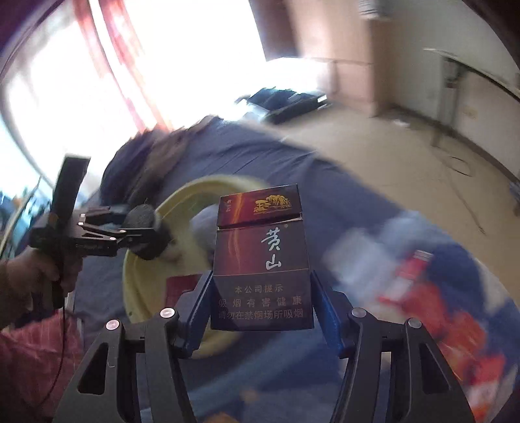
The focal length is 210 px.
Does the dark red cigarette pack at pixel (260, 266) measure wider than 3 centimetres across? Reply YES or NO.
YES

